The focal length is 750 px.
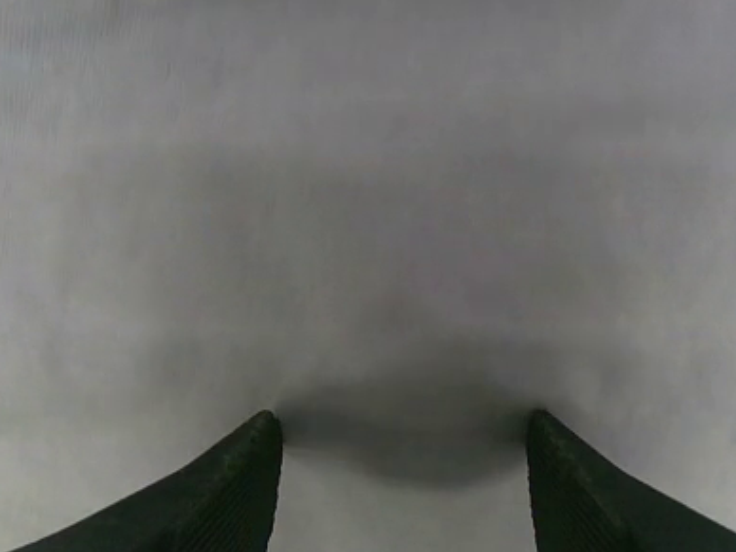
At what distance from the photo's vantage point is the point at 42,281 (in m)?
0.14

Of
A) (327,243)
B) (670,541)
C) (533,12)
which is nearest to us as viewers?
(670,541)

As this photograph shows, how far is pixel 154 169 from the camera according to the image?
13.2cm

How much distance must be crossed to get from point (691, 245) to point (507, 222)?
0.107ft

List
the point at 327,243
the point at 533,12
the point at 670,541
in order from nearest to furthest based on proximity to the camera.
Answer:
the point at 670,541, the point at 533,12, the point at 327,243

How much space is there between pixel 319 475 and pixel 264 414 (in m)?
0.03

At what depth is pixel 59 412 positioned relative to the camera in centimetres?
15.7

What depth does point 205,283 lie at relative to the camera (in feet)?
0.46

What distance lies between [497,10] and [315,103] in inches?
1.26

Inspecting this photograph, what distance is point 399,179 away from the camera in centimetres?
12.8

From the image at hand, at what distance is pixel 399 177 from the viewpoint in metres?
0.13

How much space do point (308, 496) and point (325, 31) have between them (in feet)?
0.32

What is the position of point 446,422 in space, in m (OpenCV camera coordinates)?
(0.016, 0.030, 0.149)

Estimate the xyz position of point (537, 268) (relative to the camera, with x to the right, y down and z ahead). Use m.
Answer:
(0.030, -0.001, 0.133)

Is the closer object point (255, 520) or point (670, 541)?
point (670, 541)

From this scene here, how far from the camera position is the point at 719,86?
116 mm

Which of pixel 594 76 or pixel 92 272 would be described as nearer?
pixel 594 76

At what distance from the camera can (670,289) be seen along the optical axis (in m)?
0.13

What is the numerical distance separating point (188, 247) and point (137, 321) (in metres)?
0.02

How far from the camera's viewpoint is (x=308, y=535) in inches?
6.57

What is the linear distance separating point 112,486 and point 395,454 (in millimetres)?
64

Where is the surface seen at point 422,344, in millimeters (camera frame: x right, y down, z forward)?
(10, 13, 142)
